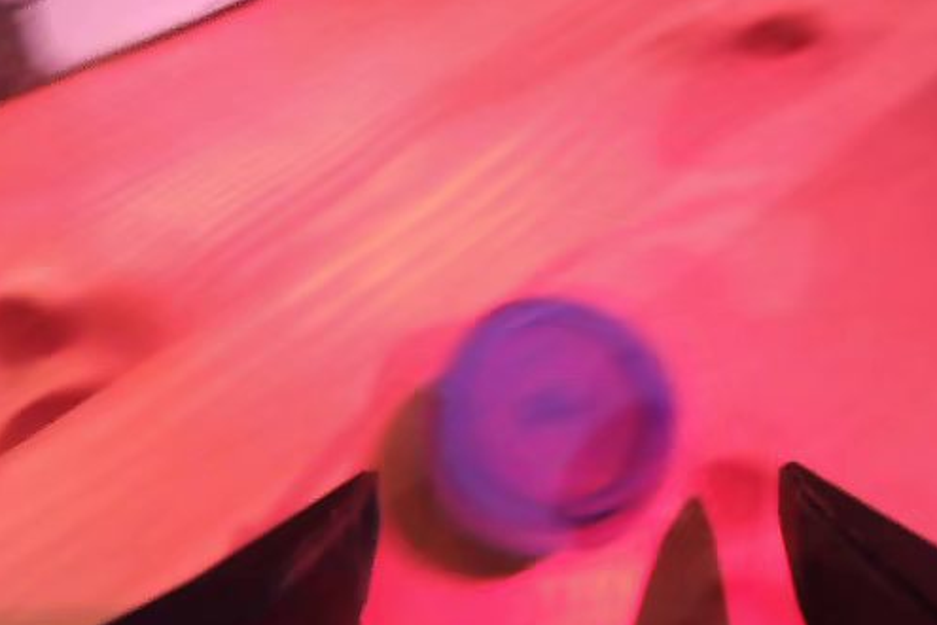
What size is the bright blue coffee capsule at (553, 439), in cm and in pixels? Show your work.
True size: about 3.4 cm
Opposite edges: (545, 551), (564, 302)
Apparent size = sqrt((564 - 545)^2 + (551 - 302)^2) = 250 px
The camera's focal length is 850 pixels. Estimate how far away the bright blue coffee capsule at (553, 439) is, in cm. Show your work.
Distance from the camera = focal length * true size / apparent size = 850 * 3.4 / 250 = 11.6 cm
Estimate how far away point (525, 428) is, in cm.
11.2
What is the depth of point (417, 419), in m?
0.15
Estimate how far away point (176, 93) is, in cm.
17.0
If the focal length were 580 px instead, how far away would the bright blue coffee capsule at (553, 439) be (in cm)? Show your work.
Distance from the camera = focal length * true size / apparent size = 580 * 3.4 / 250 = 7.9 cm
